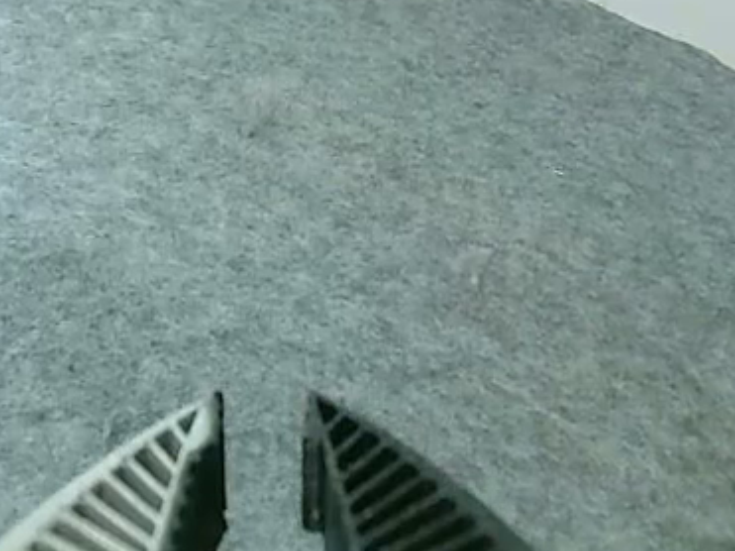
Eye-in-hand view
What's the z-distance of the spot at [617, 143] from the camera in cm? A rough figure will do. 39 centimeters
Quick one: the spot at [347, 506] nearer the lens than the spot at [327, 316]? Yes
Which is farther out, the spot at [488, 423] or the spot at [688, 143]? The spot at [688, 143]
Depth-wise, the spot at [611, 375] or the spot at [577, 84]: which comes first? The spot at [611, 375]
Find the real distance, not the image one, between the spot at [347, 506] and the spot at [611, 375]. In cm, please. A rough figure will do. 21 centimeters
